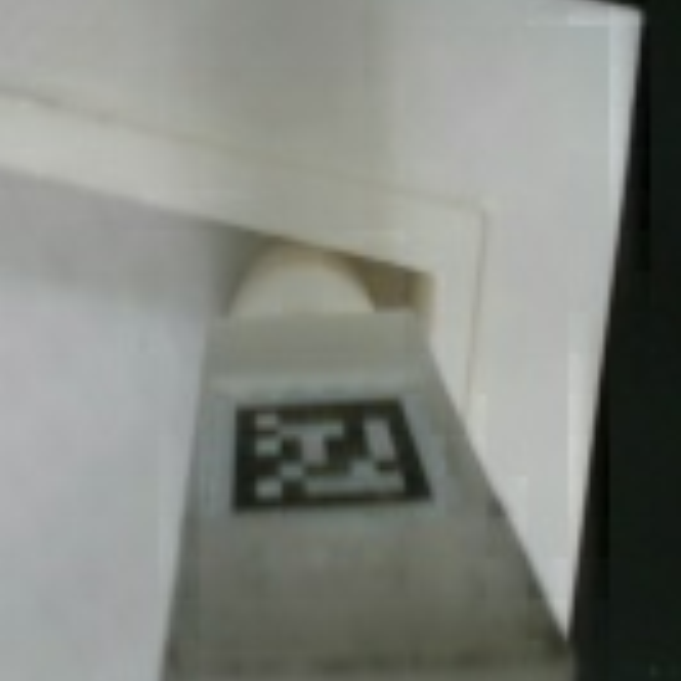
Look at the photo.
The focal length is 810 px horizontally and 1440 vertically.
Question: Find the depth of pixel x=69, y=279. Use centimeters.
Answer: 16 cm from the camera.

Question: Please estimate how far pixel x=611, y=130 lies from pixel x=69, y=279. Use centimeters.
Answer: Somewhere around 10 cm.

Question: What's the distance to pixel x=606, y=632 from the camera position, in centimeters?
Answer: 17 cm.

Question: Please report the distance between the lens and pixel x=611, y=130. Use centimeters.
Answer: Pixel x=611, y=130 sits about 13 cm away.

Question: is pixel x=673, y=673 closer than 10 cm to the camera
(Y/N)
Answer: N

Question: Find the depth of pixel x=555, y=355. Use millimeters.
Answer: Approximately 135 mm.

